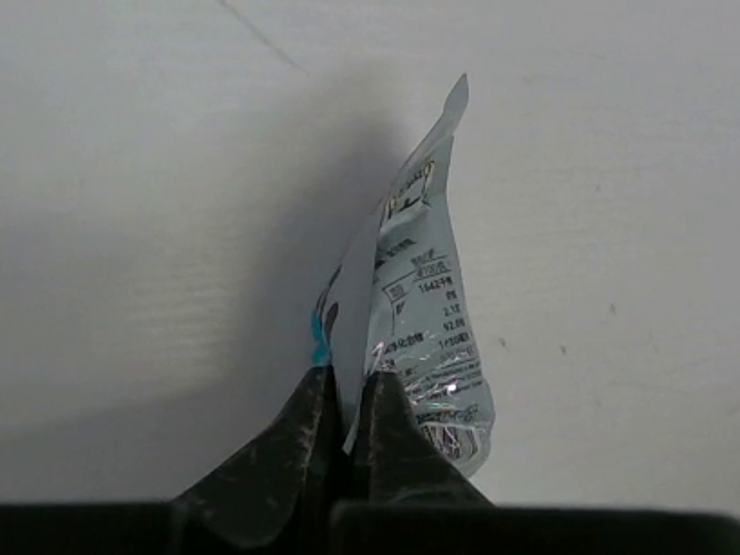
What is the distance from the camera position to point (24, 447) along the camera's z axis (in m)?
0.142

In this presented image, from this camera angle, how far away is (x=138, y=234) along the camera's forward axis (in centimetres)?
15.2

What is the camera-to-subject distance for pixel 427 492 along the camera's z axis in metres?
0.083

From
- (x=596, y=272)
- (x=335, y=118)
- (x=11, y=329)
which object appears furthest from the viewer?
(x=596, y=272)

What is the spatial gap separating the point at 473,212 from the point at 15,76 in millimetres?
108

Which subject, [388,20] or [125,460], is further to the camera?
[388,20]

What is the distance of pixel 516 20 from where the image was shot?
0.191 meters

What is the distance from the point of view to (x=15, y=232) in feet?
0.472

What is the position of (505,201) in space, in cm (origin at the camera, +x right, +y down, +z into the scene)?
(3.6, -2.0, 18.7)

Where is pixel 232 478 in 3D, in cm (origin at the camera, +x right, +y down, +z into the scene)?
(-1.7, 2.5, 8.8)

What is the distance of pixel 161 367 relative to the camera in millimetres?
152

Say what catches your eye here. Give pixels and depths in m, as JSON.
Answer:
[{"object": "white table", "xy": [686, 85], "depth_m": 0.213}, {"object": "silver packet", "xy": [424, 322], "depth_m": 0.146}]

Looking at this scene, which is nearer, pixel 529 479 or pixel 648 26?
pixel 529 479

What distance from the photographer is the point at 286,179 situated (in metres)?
0.165

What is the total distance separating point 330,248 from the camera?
168 millimetres

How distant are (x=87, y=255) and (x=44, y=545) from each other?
0.124 meters

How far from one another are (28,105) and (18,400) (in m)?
0.060

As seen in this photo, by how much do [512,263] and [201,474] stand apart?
94mm
